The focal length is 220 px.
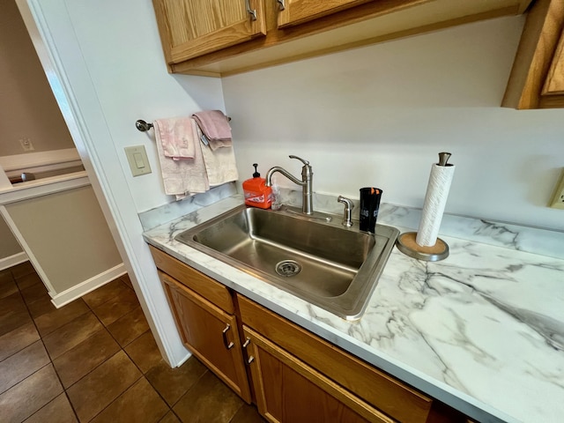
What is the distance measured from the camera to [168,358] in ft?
4.33

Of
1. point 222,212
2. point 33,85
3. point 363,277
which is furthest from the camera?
point 33,85

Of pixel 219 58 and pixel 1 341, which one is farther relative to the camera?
pixel 1 341

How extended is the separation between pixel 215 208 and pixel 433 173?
1.04 metres

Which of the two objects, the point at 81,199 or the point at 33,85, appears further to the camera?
the point at 33,85

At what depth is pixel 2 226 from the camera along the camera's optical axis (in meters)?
2.38

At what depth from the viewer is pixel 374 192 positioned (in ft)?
2.77

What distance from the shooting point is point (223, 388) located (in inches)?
48.9

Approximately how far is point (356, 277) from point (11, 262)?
366 centimetres

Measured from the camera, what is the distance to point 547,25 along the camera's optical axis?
42cm

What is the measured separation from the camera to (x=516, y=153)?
2.27 ft

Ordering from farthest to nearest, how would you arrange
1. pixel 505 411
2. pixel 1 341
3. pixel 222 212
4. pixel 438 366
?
pixel 1 341 > pixel 222 212 > pixel 438 366 > pixel 505 411

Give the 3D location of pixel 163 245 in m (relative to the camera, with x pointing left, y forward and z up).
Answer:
(0.50, 0.95, -0.14)

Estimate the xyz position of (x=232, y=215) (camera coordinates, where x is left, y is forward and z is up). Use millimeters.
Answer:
(264, 1190, -21)

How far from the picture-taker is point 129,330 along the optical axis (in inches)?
63.3

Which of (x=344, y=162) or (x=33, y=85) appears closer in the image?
(x=344, y=162)

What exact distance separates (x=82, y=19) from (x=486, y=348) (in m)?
1.51

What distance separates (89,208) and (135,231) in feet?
4.43

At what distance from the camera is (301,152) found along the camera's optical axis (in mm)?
1127

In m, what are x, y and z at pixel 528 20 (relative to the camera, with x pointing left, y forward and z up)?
(-0.61, 0.56, 0.48)

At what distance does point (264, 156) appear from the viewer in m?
1.27

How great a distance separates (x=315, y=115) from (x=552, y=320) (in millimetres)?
974

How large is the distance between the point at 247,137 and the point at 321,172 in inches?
19.6
